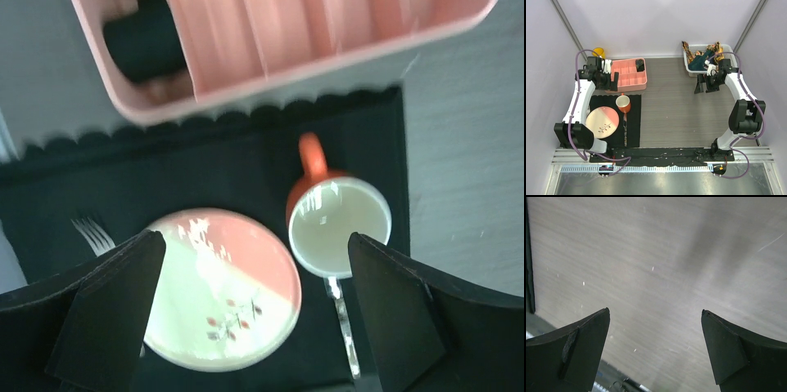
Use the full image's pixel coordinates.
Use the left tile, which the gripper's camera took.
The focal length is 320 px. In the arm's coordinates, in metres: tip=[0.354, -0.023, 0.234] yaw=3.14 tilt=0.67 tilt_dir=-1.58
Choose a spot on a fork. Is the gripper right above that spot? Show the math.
Fork: pixel (94, 234)
Spot straight below the gripper: (257, 175)
Offset right in the image ≈ -0.186 m
Offset up in the image ≈ -0.067 m
Image right, in the arm's axes = (cos(yaw), sin(yaw)) = (cos(3.14), sin(3.14)) = (-1.000, 0.002)
Image up, in the arm's axes = (-sin(yaw), cos(yaw)) = (-0.002, -1.000)
Move = offset right × image right + offset up × image up = -0.186 × (-1.000, 0.002) + (-0.067) × (-0.002, -1.000) = (0.186, 0.067) m
New position = tip + move = (0.354, -0.023) + (0.186, 0.067) = (0.540, 0.044) m
Length of the move = √(0.186² + 0.067²) = 0.198 m
Lined up (within 0.02 m)? 0.198 ≥ 0.02, so no
